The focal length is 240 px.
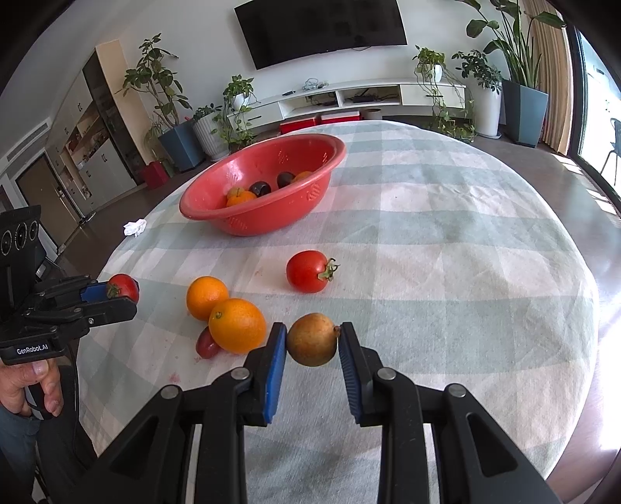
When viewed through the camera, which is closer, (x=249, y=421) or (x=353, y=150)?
(x=249, y=421)

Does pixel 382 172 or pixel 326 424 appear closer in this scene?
pixel 326 424

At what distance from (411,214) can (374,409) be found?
0.191 meters

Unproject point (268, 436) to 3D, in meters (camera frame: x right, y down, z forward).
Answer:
(-0.026, 0.101, 0.115)

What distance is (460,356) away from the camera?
119 millimetres

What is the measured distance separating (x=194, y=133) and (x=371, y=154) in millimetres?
2324

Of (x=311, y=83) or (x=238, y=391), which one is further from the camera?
(x=311, y=83)

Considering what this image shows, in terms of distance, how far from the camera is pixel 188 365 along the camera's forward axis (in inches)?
6.38

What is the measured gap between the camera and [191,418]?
6.4 centimetres

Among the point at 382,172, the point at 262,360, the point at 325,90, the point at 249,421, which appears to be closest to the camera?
the point at 249,421

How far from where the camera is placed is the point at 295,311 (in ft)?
0.571

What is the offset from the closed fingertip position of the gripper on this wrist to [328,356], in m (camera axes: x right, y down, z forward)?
(0.007, 0.007, -0.018)

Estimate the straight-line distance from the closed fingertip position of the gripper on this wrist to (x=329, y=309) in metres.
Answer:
0.041

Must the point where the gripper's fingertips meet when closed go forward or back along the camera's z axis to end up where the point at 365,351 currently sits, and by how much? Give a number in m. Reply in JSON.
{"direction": "back", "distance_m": 0.031}

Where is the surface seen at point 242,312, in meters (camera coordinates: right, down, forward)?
(-0.044, 0.028, 0.145)

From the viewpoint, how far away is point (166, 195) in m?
1.952

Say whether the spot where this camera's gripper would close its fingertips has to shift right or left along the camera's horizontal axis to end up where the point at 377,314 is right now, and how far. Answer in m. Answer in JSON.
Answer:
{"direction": "right", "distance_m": 0.043}

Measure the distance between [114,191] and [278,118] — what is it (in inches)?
120.99

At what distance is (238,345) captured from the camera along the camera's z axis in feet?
0.462

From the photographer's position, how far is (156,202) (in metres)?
1.932

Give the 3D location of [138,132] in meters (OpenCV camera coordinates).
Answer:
(-2.136, -1.687, 1.989)

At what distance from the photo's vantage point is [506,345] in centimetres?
11.0

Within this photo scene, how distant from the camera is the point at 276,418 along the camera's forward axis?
4.85 inches

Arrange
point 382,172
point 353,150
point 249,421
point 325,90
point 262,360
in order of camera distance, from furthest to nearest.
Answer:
1. point 325,90
2. point 353,150
3. point 382,172
4. point 262,360
5. point 249,421

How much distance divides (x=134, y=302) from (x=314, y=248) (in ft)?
0.524

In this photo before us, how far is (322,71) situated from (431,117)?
3.472ft

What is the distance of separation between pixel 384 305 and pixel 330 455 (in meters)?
0.104
